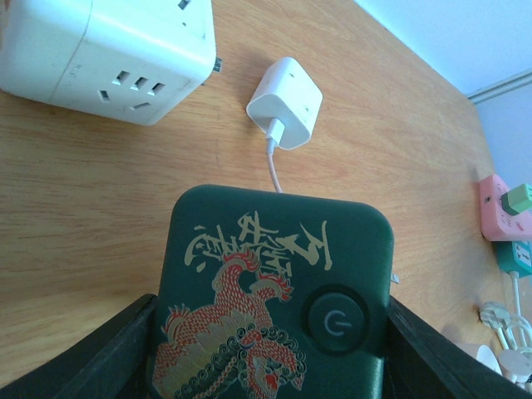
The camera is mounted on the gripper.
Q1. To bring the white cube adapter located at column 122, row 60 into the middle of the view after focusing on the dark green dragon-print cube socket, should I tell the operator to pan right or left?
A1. Left

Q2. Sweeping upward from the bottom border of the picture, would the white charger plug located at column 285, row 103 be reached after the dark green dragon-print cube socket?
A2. Yes

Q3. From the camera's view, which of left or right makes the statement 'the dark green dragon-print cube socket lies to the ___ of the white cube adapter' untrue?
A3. Left

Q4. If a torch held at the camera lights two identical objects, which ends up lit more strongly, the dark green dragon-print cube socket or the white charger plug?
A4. The dark green dragon-print cube socket

